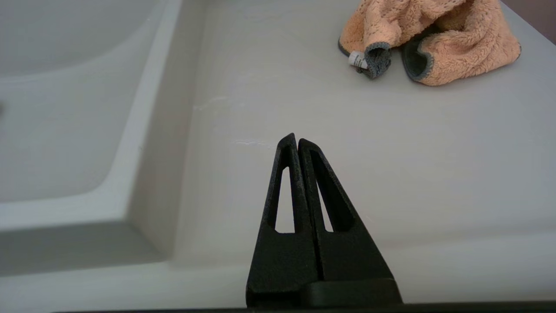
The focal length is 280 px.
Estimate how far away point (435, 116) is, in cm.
24.5
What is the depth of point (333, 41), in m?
0.320
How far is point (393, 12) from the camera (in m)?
0.244
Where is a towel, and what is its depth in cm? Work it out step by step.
Location: (435, 39)
Edge pixels: (339, 43), (518, 43)
Span in pixels = 518 − 339 = 179 px
Actual span ≈ 16.7 cm
Distance from the camera = focal length × actual span ÷ span in pixels = 280 × 16.7 ÷ 179 = 26.1 cm
